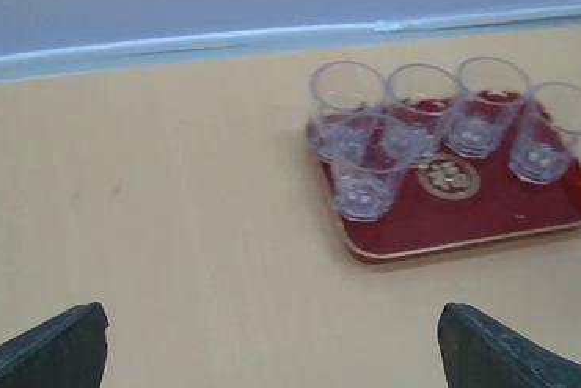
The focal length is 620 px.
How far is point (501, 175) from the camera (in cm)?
55.6
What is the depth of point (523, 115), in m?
0.543
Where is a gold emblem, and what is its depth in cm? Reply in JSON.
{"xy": [451, 178], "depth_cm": 54.9}
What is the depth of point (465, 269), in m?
0.494
